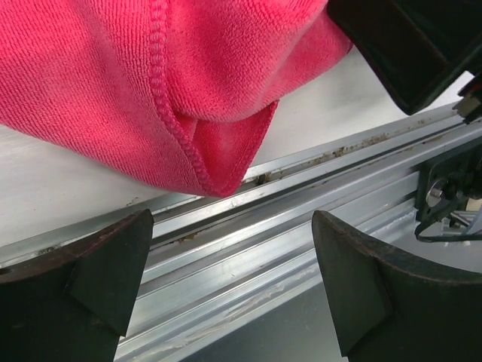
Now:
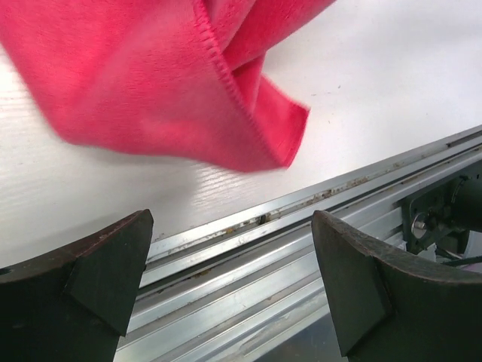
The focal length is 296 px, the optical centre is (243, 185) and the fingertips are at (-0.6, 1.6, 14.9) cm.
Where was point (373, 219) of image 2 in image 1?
[387, 184]
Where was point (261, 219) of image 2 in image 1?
[260, 178]
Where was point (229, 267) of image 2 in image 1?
[218, 234]
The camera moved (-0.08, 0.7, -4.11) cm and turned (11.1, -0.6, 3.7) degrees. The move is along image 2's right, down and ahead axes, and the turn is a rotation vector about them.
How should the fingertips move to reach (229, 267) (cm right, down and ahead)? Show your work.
Same point in image 1: (218, 234)
Lens distortion: small
With the camera's turn undone = (218, 234) rotated by (-11.1, 0.6, -3.7) degrees = (225, 297)
Shift in y = 297 - 267 = 30 px
Pixels from centre = 297 - 185 = 112 px
Depth = (focal length × move down - pixels from centre × move ahead) / shift = (296 × 0.7 - 112 × (-4.11)) / 30 = (207.2 - (-460.32)) / 30 = 667.52 / 30 = 22.3 cm
Right of the camera = (x - centre x) × depth / focal length = (229 - 243) × 22.3 / 296 = -1.1 cm
Down from the camera = (y - centre y) × depth / focal length = (267 - 185) × 22.3 / 296 = 6.2 cm
From the fingertips = (right, down, depth) - fingertips = (-1.1, 6.2, 22.3) - (-0.6, 1.6, 14.9) = (-0.5, 4.6, 7.4) cm
Between the fingers? no
